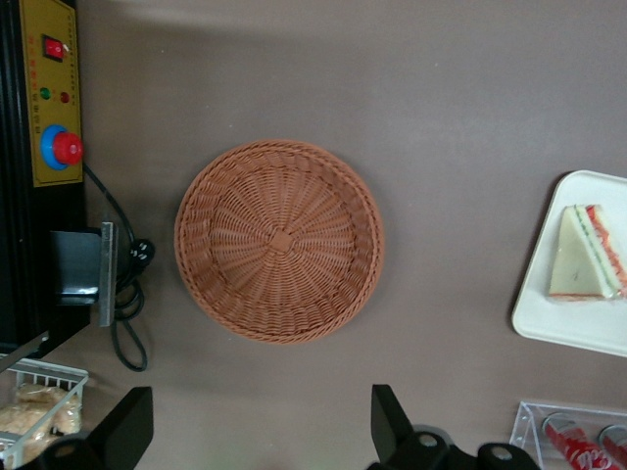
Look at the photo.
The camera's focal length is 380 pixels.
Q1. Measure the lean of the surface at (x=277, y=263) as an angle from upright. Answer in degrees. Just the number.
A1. 87

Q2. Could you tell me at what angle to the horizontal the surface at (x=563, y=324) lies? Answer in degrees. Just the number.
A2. 1

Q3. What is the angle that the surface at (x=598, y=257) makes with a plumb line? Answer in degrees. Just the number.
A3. 47

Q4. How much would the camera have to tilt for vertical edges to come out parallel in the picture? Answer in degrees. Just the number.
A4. 78

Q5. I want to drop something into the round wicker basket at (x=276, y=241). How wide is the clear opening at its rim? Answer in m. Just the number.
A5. 0.27

